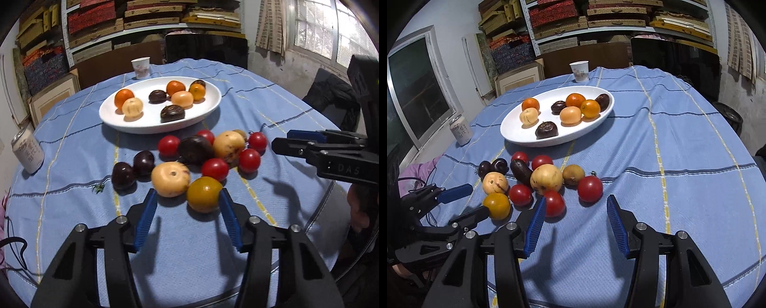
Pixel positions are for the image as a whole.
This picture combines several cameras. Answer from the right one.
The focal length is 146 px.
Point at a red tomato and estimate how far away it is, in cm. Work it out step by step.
Position in the image: (590, 188)
Opposite edges: (590, 175), (590, 202)
Size in pixels = 202 - 175 = 27 px
Real size ≈ 3.1 cm
Depth = focal length · real size / size in pixels = 146 · 3.1 / 27 = 16.8 cm
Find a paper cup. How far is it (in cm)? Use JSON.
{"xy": [580, 71], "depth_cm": 48.0}
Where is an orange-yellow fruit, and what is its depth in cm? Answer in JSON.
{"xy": [497, 206], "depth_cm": 15.4}
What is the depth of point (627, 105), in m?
0.317
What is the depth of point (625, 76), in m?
0.481
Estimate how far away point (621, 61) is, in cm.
106.9
